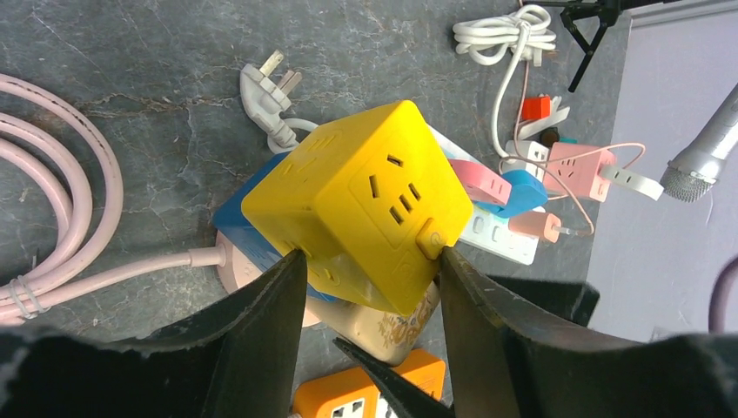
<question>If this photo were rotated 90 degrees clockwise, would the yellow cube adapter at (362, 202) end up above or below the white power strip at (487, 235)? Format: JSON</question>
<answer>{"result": "above"}</answer>
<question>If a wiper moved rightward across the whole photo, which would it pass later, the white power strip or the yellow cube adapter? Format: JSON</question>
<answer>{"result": "the white power strip"}</answer>
